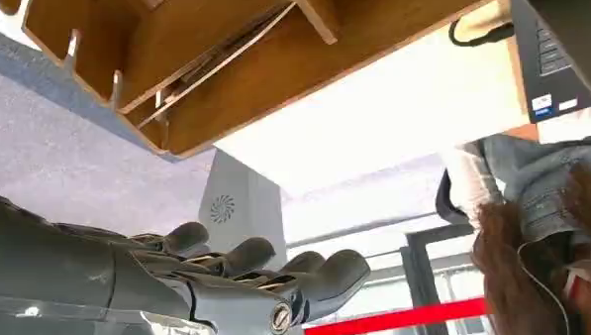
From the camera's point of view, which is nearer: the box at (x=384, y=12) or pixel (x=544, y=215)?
The box at (x=384, y=12).
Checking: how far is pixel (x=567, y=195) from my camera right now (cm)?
Approximately 66.2 centimeters.
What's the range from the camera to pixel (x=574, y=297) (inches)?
Approximately 25.2 inches.
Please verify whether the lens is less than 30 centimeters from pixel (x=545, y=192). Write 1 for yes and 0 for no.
0
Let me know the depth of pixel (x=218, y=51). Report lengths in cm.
Approximately 17.1 centimeters.
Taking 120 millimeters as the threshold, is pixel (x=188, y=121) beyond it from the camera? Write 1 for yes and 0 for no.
1
